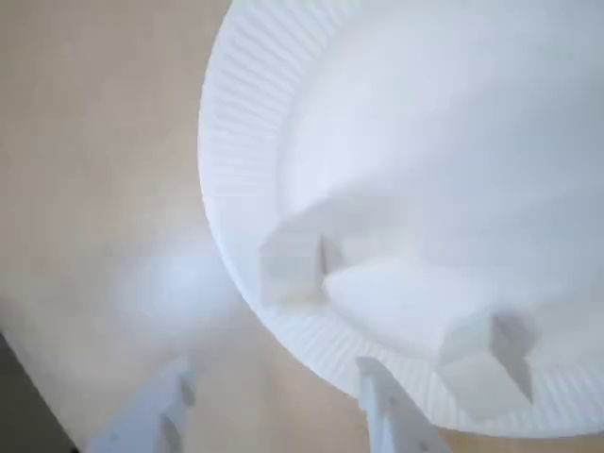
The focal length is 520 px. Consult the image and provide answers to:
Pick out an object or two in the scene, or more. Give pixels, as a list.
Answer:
- plate [247,150]

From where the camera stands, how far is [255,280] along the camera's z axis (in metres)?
0.193
